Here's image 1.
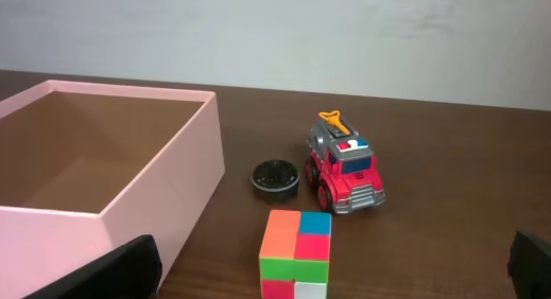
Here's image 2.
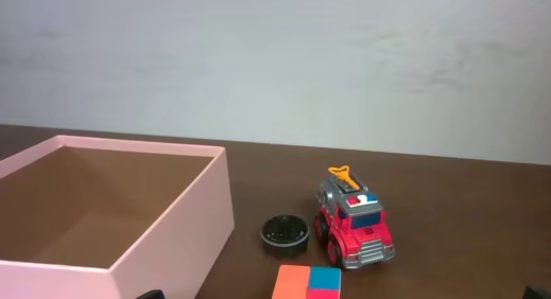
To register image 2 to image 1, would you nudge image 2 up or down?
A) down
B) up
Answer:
B
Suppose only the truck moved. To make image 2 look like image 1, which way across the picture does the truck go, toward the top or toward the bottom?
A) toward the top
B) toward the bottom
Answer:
A
